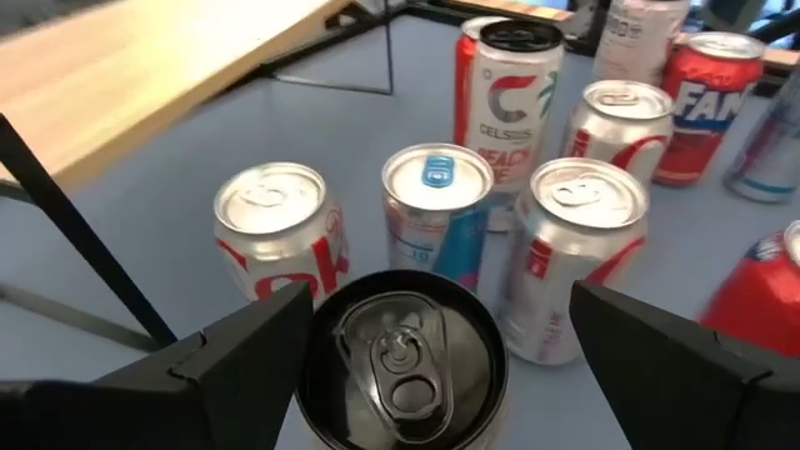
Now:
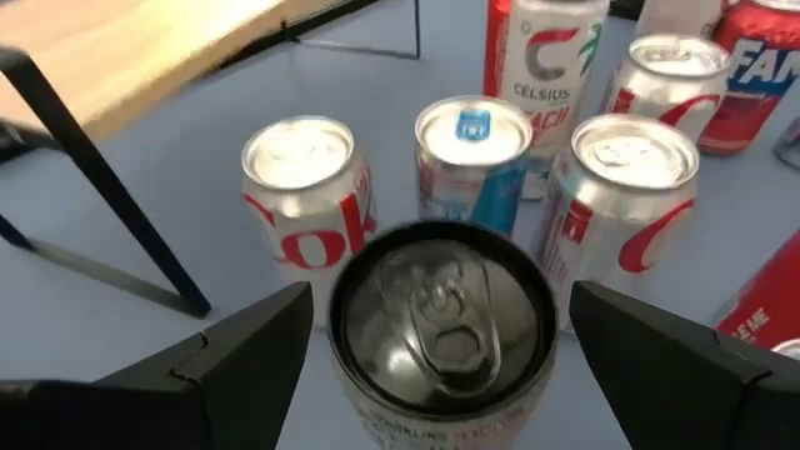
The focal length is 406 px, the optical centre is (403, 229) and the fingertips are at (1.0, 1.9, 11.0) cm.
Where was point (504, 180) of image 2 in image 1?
[468, 222]
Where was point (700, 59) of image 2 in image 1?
[648, 102]
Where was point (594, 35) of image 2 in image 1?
[551, 81]
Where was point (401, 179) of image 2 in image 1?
[372, 220]
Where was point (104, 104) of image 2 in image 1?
[77, 155]
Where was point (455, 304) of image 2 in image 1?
[413, 353]
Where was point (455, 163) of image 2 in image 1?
[421, 208]
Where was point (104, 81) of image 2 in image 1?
[78, 132]
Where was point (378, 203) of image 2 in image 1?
[349, 242]
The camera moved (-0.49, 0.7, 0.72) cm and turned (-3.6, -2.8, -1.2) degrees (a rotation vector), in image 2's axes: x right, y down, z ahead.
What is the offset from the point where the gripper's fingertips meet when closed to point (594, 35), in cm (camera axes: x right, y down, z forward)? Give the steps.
Match in image 1: (551, 81)
Lens distortion: small
Corrected for the turn = (551, 81) rotated by (3.6, 2.8, 1.2) degrees = (582, 52)
Parallax in y = 52 - 35 = 17 px
Pixels from centre = 52 - 229 = -177 px
Depth = (focal length * move down - pixels from centre * move ahead) / parallax = (406 * 0.7 - (-177) * 0.72) / 17 = (284.2 - (-127.44)) / 17 = 411.64 / 17 = 24.2 cm
Right of the camera ~ 11.5 cm
Down from the camera ~ -11.7 cm
Offset = (right, down, depth) - fingertips = (11.5, -11.7, 24.2) - (1.0, 1.9, 11.0) = (10.5, -13.6, 13.2) cm
Between the fingers? no
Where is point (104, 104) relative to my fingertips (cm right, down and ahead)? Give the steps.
Match in image 1: (77, 155)
Lens distortion: small
Corrected for the turn = (77, 155) rotated by (3.6, 2.8, 1.2) degrees = (106, 125)
Parallax in y = 125 - 104 = 21 px
Pixels from centre = 125 - 229 = -104 px
Depth = (focal length * move down - pixels from centre * move ahead) / parallax = (406 * 0.7 - (-104) * 0.72) / 21 = (284.2 - (-74.88)) / 21 = 359.08 / 21 = 17.1 cm
Right of the camera ~ -12.8 cm
Down from the camera ~ -5.3 cm
Offset = (right, down, depth) - fingertips = (-12.8, -5.3, 17.1) - (1.0, 1.9, 11.0) = (-13.8, -7.2, 6.1) cm
Between the fingers? no
